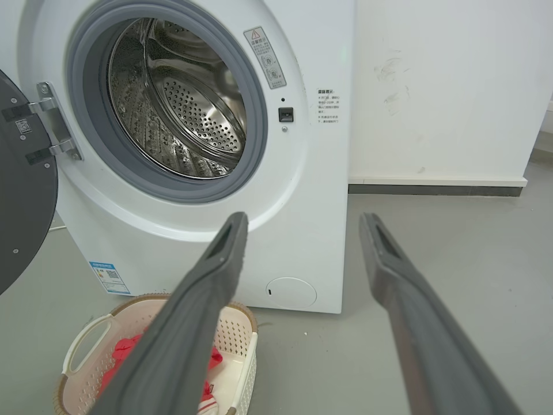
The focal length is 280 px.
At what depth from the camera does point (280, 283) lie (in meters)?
0.63

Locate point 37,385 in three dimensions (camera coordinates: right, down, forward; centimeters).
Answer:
(-51.4, 38.3, 62.1)

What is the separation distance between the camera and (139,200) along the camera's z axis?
0.59 meters

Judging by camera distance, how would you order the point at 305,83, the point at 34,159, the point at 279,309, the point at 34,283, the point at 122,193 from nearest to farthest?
1. the point at 305,83
2. the point at 34,159
3. the point at 122,193
4. the point at 279,309
5. the point at 34,283

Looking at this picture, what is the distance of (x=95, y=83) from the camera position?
0.51 meters

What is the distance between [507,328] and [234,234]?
78.1cm

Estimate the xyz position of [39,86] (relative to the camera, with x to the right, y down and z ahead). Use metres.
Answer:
(-0.403, -0.206, 0.493)

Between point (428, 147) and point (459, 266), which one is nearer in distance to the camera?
point (459, 266)

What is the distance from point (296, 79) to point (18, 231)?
51.9cm

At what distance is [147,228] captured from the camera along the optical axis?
61.3 centimetres

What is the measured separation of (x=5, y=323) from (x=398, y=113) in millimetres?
1308

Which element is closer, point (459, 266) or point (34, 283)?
point (459, 266)

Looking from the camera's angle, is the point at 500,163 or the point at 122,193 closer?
the point at 122,193

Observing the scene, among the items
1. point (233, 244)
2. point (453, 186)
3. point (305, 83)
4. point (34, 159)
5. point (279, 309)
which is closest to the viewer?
point (233, 244)

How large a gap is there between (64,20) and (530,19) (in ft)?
3.65

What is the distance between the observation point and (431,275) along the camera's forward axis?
0.75m

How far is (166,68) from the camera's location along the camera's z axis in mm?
808

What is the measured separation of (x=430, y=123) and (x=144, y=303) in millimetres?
983

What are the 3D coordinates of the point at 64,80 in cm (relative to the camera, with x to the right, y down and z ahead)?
(-35.5, -21.2, 48.5)

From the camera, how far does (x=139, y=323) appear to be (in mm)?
607

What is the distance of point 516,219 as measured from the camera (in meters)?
0.89

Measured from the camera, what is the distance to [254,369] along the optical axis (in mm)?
503

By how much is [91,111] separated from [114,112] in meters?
0.06
